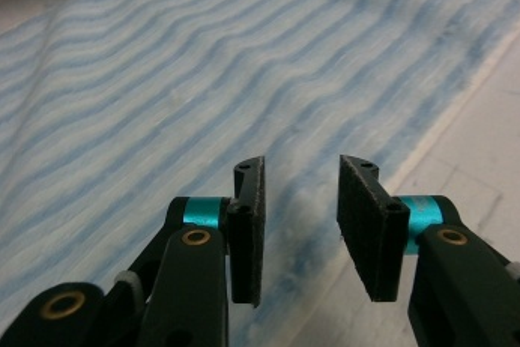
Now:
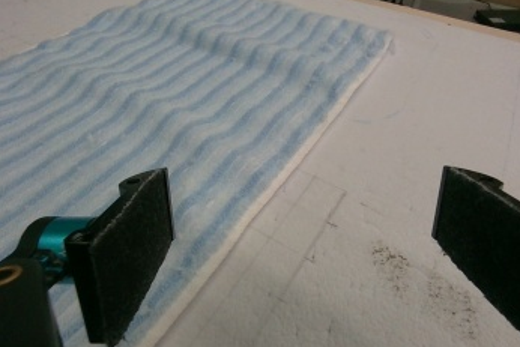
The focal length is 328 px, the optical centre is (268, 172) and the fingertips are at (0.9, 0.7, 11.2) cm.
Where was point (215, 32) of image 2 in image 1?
out of view
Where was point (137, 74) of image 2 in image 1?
[223, 14]
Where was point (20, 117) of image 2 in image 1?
[95, 62]
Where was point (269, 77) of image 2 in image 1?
[387, 24]
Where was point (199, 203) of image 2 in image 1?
[309, 187]
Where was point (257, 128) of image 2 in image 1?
[376, 92]
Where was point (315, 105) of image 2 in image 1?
[451, 66]
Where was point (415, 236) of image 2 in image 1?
out of view
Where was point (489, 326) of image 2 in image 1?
out of view
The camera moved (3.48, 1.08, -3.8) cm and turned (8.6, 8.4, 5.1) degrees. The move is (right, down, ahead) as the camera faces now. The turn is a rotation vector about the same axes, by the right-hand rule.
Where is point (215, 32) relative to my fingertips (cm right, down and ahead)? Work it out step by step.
In image 1: out of view, so can't triangulate
Depth ≈ 30.6 cm
Right of the camera = (x - centre x) × depth / focal length = (215 - 268) × 30.6 / 328 = -4.9 cm
Down from the camera = (y - centre y) × depth / focal length = (32 - 172) × 30.6 / 328 = -13.1 cm
From the fingertips = (right, down, depth) - fingertips = (-4.9, -13.1, 30.6) - (0.9, 0.7, 11.2) = (-5.8, -13.8, 19.4) cm
Between the fingers? no
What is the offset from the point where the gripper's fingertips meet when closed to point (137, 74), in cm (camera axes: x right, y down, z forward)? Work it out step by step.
In image 1: (223, 14)
Lens distortion: small
Corrected for the turn = (223, 14) rotated by (-8.6, -8.4, -5.1) degrees = (165, 73)
Disparity in x = 165 - 137 = 28 px
Pixels from centre = 165 - 268 = -103 px
Depth = (focal length × move right - pixels from centre × move ahead) / disparity = (328 × 3.48 - (-103) × (-3.8)) / 28 = (1141.44 - 391.4) / 28 = 750.04 / 28 = 26.8 cm
Right of the camera = (x - centre x) × depth / focal length = (137 - 268) × 26.8 / 328 = -10.7 cm
Down from the camera = (y - centre y) × depth / focal length = (74 - 172) × 26.8 / 328 = -8.0 cm
From the fingertips = (right, down, depth) - fingertips = (-10.7, -8.0, 26.8) - (0.9, 0.7, 11.2) = (-11.6, -8.7, 15.6) cm
Between the fingers? no
